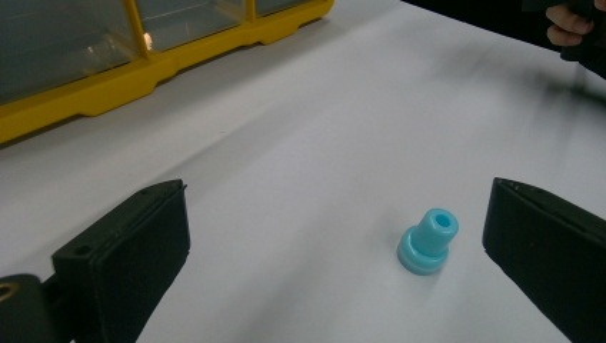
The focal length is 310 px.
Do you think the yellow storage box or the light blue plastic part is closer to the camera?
the light blue plastic part

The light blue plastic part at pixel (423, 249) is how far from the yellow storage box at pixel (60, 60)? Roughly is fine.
~27 centimetres

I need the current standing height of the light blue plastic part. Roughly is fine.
~4 centimetres

